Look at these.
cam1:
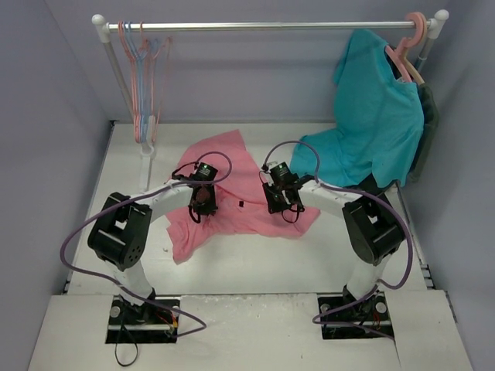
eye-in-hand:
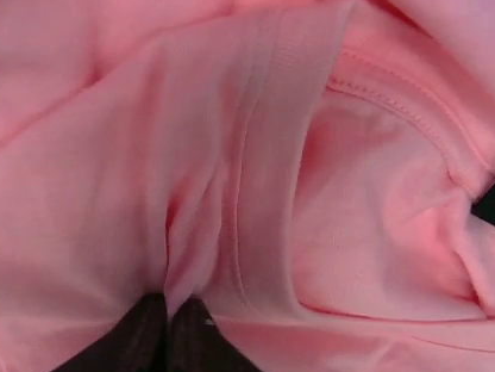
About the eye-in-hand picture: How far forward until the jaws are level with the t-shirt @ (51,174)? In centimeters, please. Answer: 1.2 cm
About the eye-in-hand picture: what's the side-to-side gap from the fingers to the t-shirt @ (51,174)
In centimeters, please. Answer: 3.1 cm left
